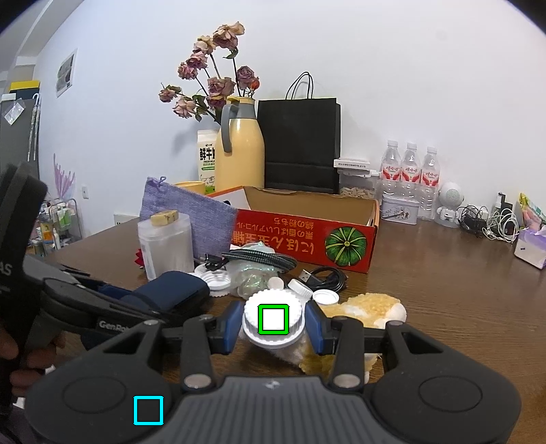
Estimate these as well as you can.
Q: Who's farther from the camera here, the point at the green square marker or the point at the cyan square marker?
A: the point at the green square marker
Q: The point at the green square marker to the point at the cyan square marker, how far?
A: about 4.0in
